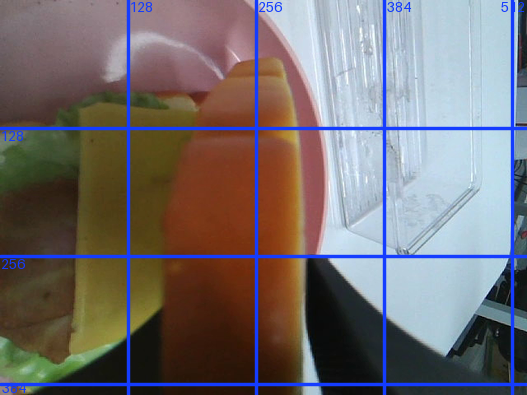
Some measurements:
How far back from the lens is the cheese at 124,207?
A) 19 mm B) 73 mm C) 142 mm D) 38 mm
C

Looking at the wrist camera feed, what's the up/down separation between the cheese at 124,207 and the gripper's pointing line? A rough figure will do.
up: 13 mm

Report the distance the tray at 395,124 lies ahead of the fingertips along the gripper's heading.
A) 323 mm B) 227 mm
B

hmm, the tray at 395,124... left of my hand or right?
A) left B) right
B

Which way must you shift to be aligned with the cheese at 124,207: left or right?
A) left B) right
A

